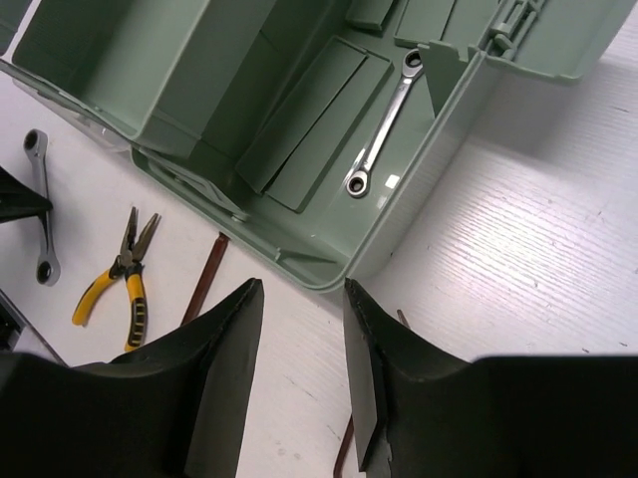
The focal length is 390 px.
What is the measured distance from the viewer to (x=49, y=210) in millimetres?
512

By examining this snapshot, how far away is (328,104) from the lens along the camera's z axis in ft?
1.177

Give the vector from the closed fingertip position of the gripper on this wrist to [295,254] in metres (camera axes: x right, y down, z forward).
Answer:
(-0.010, -0.010, 0.117)

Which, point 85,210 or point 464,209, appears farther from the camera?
point 85,210

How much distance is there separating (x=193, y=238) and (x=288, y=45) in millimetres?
213

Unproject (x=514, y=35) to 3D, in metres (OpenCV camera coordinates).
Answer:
(0.112, -0.120, 0.220)

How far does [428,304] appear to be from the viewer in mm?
306

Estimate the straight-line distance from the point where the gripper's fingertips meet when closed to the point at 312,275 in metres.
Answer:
0.098

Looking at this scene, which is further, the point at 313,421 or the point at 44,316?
the point at 44,316

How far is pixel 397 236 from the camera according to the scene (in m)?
0.296

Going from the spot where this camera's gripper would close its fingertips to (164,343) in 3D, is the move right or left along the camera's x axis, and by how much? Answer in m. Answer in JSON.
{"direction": "left", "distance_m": 0.028}

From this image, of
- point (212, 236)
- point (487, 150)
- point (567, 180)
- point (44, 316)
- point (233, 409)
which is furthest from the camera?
point (44, 316)

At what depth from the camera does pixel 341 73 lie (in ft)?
1.182

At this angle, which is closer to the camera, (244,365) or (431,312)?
(244,365)

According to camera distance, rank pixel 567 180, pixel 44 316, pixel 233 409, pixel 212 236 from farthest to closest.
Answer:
pixel 44 316, pixel 212 236, pixel 567 180, pixel 233 409

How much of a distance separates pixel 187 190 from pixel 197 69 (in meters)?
0.097

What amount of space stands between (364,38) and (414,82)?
71 millimetres

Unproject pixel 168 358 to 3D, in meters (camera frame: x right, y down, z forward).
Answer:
(-0.029, 0.022, 0.076)

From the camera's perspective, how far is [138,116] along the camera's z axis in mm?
287

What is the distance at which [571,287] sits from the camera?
269 millimetres

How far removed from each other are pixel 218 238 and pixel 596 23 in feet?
1.076

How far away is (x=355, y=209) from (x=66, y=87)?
0.869 feet

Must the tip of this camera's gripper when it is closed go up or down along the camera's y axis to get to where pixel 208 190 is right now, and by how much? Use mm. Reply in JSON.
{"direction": "up", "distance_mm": 54}

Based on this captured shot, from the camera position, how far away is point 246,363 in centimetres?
11.6

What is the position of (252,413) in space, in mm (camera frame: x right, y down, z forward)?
(-60, 153, 351)

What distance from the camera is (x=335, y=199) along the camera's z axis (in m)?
0.350

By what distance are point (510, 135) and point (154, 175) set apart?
0.925 feet
